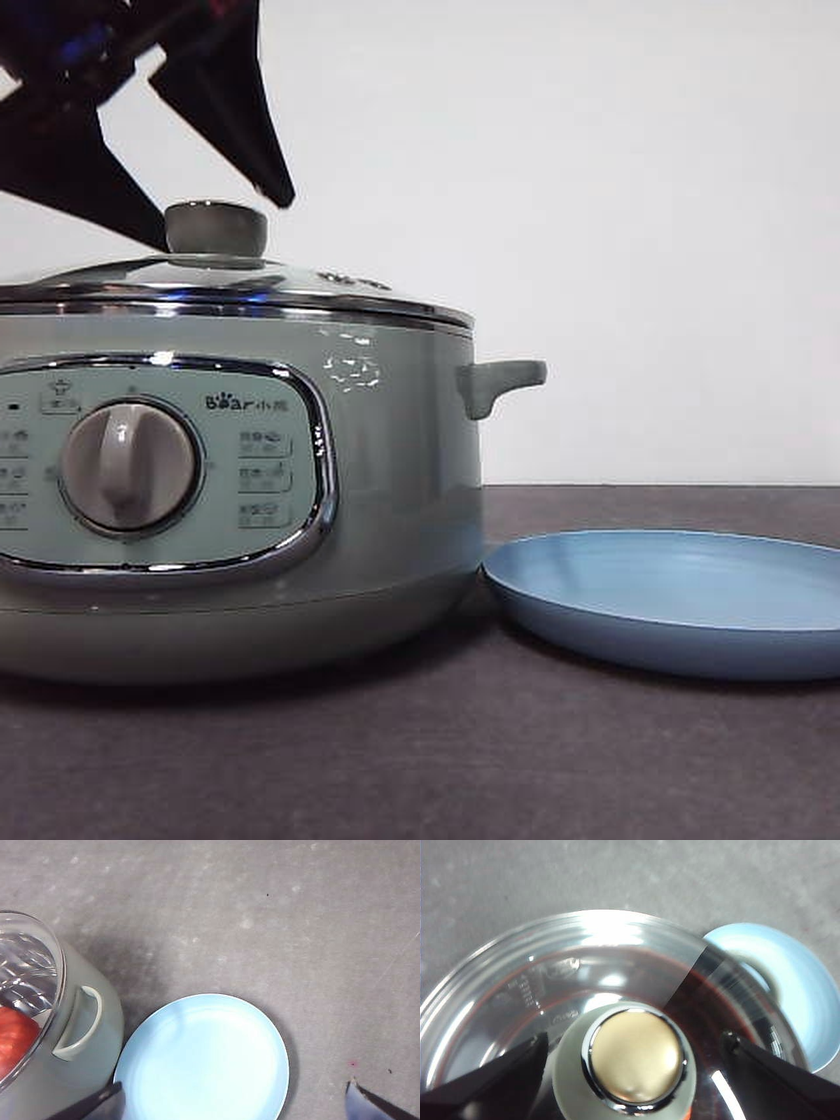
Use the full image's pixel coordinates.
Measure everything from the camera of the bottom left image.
Input: How far apart sideways are the gripper tips and the pumpkin at pixel <8, 1036>, and in what direction?
Output: left: 9 inches
Input: Fingertips to the steamer at pixel <82, 1063>: how far?
Output: 11 inches
Input: How far to go forward till I'm level with the pumpkin at pixel <8, 1036>?
Output: 8 inches
Input: How far from the camera would you say the blue plate at pixel <207, 1080> is?
Output: 16 inches
Input: Does the blue plate at pixel <207, 1080> sit on the left-hand side of the gripper in this picture? Write 1 for yes and 0 for no.
Output: 1
